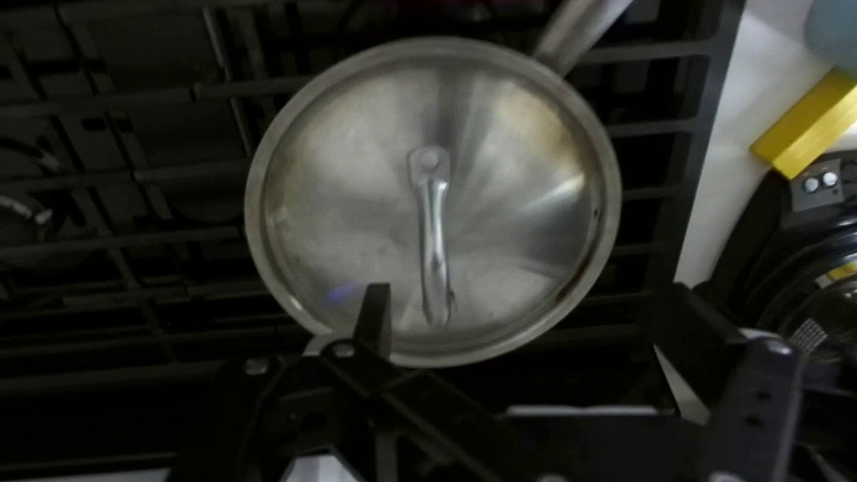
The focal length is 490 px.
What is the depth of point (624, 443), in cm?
8.7
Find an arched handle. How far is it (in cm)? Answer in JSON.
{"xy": [430, 158], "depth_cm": 22.9}
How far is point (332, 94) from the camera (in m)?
0.22
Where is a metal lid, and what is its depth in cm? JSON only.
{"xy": [447, 98], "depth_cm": 21.9}
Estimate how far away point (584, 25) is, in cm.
21.0
